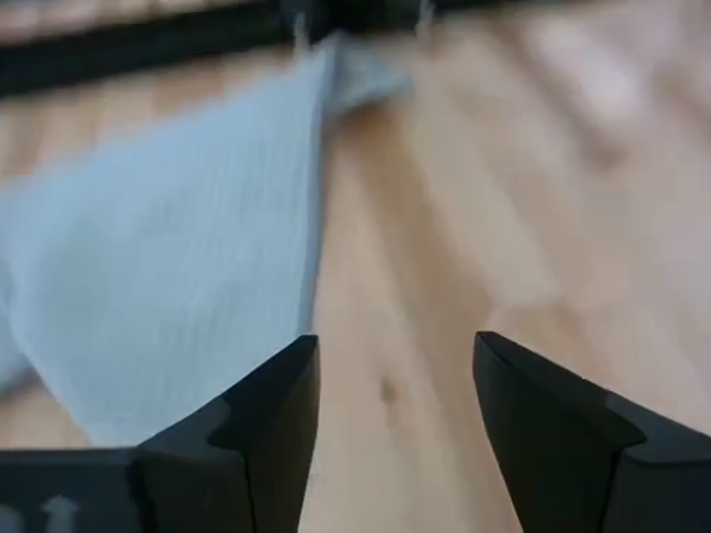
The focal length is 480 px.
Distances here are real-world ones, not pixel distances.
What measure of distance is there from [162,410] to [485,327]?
6.59 inches

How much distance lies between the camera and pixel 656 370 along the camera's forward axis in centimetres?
22.8

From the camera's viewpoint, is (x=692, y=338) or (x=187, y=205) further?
(x=187, y=205)

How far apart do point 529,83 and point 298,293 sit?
252 mm

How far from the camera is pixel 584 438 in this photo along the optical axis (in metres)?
0.064

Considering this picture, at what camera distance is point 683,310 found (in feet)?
0.808

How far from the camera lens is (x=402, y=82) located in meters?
0.385

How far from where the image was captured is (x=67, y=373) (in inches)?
9.82

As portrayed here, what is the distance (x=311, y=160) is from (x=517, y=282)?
0.500ft

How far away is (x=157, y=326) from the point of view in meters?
0.263

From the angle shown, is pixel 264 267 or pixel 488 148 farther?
pixel 488 148

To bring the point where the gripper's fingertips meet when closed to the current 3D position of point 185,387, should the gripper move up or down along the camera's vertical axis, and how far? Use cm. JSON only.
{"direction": "down", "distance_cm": 4.1}

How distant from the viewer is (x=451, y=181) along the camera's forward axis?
12.39 inches

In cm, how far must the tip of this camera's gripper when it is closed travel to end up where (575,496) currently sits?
5.0

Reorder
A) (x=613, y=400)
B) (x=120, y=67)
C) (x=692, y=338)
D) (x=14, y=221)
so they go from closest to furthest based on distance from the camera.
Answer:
(x=613, y=400) → (x=692, y=338) → (x=14, y=221) → (x=120, y=67)

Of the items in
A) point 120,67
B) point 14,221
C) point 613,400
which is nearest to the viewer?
point 613,400

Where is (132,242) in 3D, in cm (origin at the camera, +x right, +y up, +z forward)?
(-13.6, 1.5, 29.0)

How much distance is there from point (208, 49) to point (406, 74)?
0.179 metres

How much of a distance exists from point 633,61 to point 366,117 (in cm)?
21.8

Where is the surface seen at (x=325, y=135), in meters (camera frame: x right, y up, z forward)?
(-0.022, 0.096, 0.354)

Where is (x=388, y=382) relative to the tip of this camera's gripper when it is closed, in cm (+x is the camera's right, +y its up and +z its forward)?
(0.8, -3.7, 12.5)

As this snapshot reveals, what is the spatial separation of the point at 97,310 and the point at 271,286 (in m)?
0.101

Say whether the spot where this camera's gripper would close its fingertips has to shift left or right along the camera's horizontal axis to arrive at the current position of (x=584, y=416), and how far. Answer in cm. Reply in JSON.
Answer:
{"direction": "right", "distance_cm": 2.3}

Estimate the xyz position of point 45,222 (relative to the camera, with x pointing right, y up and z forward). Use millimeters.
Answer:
(-196, 28, 298)

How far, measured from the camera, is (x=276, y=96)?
13.47 inches

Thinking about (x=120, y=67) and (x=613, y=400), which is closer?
(x=613, y=400)

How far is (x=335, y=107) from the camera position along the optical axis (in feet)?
1.181
